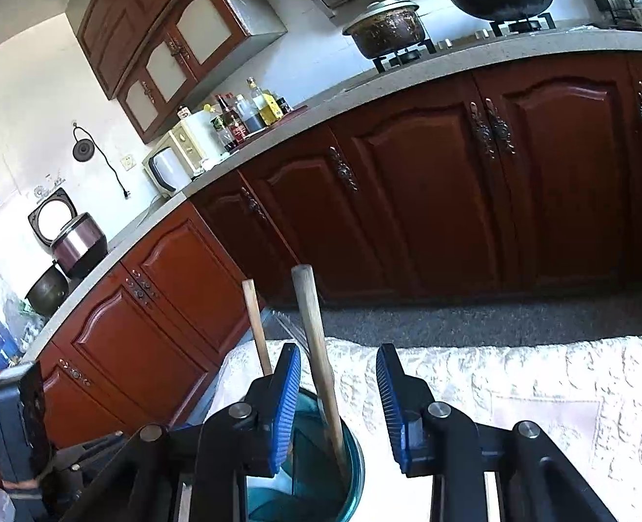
Can you tell how far the teal cup at x=355, y=483 is from the camera?
1. 469 mm
2. 81 mm
3. 145 mm
4. 261 mm
3
Depth reading at the point at x=86, y=326?
1. 469 mm
2. 260 mm
3. 845 mm
3
Between the point at x=121, y=302 and the point at x=226, y=352, which is further from where the shot was taken?
1. the point at x=226, y=352
2. the point at x=121, y=302
1
By what amount is the point at x=232, y=140 deeper than the point at x=388, y=466?
1. 1037 mm
2. 641 mm
1
Of the point at x=553, y=175 and the point at x=206, y=255, which one is farther from the camera?
1. the point at x=206, y=255
2. the point at x=553, y=175
1
What is the Euclidean distance between the teal cup at x=355, y=483 and the point at x=121, y=302?
1. 656 mm
2. 2004 mm
3. 1146 mm
3
